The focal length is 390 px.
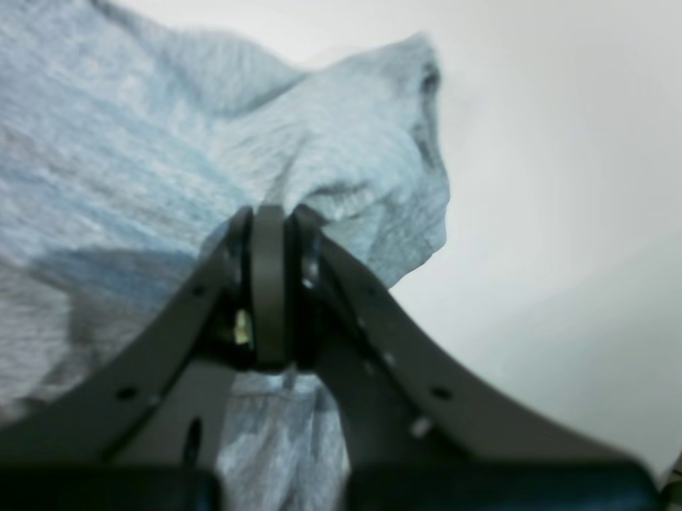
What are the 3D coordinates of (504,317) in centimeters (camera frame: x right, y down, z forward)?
(9.9, 3.8, 24.8)

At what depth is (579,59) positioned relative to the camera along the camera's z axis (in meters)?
0.230

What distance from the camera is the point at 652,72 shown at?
25.0cm

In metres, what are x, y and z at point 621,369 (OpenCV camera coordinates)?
(0.200, 0.082, 0.294)

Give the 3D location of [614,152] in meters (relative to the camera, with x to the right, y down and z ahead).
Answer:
(0.166, -0.063, 0.252)

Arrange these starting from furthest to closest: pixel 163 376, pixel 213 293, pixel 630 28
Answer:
pixel 630 28
pixel 213 293
pixel 163 376

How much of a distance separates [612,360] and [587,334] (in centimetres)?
3.5

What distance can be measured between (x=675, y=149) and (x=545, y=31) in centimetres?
12.9

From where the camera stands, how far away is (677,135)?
0.268 metres

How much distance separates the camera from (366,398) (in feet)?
0.238

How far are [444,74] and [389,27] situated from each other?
0.122 ft

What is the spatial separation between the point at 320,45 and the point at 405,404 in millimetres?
170

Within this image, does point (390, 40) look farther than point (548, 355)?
No

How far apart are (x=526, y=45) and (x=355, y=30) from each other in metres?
0.098

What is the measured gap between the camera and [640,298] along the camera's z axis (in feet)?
0.938

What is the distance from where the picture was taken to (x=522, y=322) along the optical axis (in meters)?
0.254

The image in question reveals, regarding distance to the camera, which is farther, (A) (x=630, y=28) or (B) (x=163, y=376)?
(A) (x=630, y=28)

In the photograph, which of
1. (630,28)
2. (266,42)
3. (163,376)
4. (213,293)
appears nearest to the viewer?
(163,376)

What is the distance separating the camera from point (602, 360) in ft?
0.939

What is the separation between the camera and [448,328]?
0.773 ft

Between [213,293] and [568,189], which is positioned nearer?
[213,293]

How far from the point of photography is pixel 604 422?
11.78 inches

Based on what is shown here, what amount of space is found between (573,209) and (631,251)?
2.43 inches
